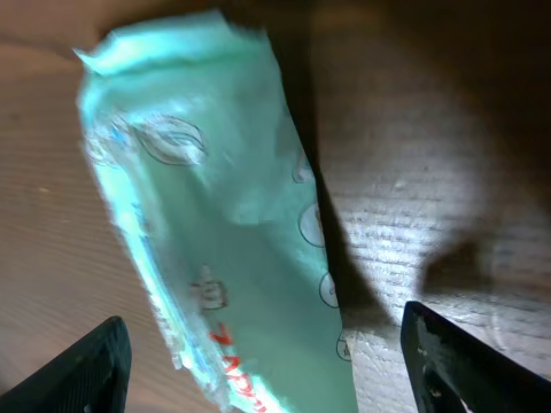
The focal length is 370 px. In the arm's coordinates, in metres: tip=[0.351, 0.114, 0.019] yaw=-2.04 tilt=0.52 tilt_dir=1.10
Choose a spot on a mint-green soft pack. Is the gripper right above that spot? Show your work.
Mint-green soft pack: at (198, 160)
Spot straight below the gripper: (255, 339)
Gap right in the picture ≈ -0.019 m
Gap up in the picture ≈ 0.043 m
Picture right, in the arm's axes = (cos(yaw), sin(yaw)) = (cos(-2.04), sin(-2.04)) = (-0.452, -0.892)
Picture up, in the arm's axes = (-sin(yaw), cos(yaw)) = (0.892, -0.452)
Move = gap right · picture right + gap up · picture up = -0.019 · (-0.452, -0.892) + 0.043 · (0.892, -0.452) = (0.047, -0.002) m
New position = tip + move = (0.351, 0.114) + (0.047, -0.002) = (0.398, 0.112) m
Length of the move = √(0.047² + (-0.002)²) = 0.047 m
Lined up (within 0.02 m)? 0.047 ≥ 0.02, so no
